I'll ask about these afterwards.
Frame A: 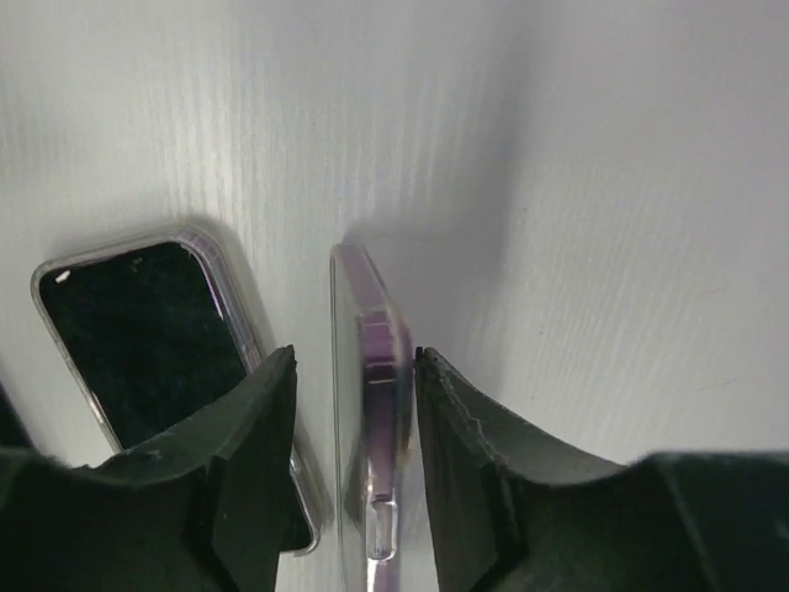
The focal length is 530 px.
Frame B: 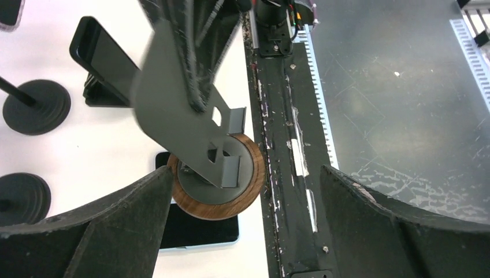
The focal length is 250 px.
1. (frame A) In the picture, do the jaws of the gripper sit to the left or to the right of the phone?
Right.
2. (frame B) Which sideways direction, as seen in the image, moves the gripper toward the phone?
Left.
